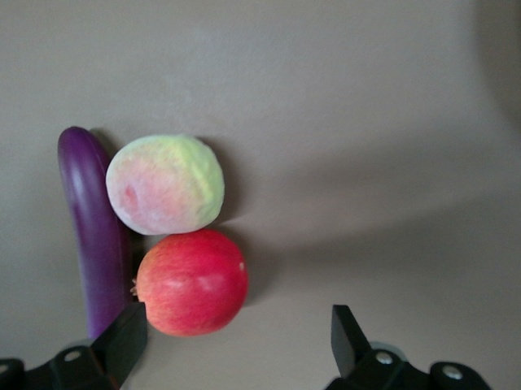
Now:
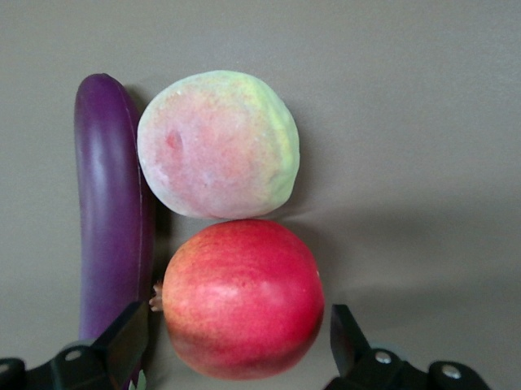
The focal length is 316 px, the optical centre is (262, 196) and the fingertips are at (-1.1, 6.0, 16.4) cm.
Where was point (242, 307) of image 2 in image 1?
[184, 294]
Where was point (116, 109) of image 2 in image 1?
[89, 156]
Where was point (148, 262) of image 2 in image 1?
[128, 260]
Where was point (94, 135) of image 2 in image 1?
[76, 178]
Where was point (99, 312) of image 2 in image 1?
[97, 299]
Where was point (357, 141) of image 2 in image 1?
[270, 166]
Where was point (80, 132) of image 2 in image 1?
[65, 177]
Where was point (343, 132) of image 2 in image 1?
[260, 159]
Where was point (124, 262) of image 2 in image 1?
[110, 264]
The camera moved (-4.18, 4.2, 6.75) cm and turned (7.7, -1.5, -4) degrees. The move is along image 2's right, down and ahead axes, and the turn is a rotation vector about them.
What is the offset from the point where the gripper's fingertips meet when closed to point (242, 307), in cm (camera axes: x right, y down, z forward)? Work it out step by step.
In image 1: (184, 294)
Lens distortion: small
Corrected for the turn = (184, 294) rotated by (-7.7, 1.5, 4) degrees = (180, 336)
Disparity in x = 180 − 242 = -62 px
Pixels from centre = 180 − 262 = -82 px
Depth = (focal length × move right − pixels from centre × move ahead) ÷ disparity = (316 × (-4.18) − (-82) × 6.75) ÷ (-62) = (-1320.88 − (-553.5)) ÷ (-62) = -767.38 ÷ (-62) = 12.4 cm
Right of the camera = (x − centre x) × depth ÷ focal length = (242 − 262) × 12.4 ÷ 316 = -0.8 cm
Down from the camera = (y − centre y) × depth ÷ focal length = (307 − 196) × 12.4 ÷ 316 = 4.4 cm
From the fingertips = (right, down, depth) − fingertips = (-0.8, 4.4, 12.4) − (-1.1, 6.0, 16.4) = (0.3, -1.6, -4.0) cm
Is that point where the fingertips would close? no
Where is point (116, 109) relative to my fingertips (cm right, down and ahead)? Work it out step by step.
In image 1: (89, 156)
Lens distortion: small
Corrected for the turn = (89, 156) rotated by (-7.7, 1.5, 4) degrees = (103, 188)
Disparity in y = 188 − 109 = 79 px
Pixels from centre = 188 − 196 = -8 px
Depth = (focal length × move down − pixels from centre × move ahead) ÷ disparity = (316 × 4.2 − (-8) × 6.75) ÷ 79 = (1327.2 − (-54)) ÷ 79 = 1381.2 ÷ 79 = 17.5 cm
Right of the camera = (x − centre x) × depth ÷ focal length = (116 − 262) × 17.5 ÷ 316 = -8.1 cm
Down from the camera = (y − centre y) × depth ÷ focal length = (109 − 196) × 17.5 ÷ 316 = -4.8 cm
From the fingertips = (right, down, depth) − fingertips = (-8.1, -4.8, 17.5) − (-1.1, 6.0, 16.4) = (-7.0, -10.8, 1.1) cm
Is that point where the fingertips would close? no
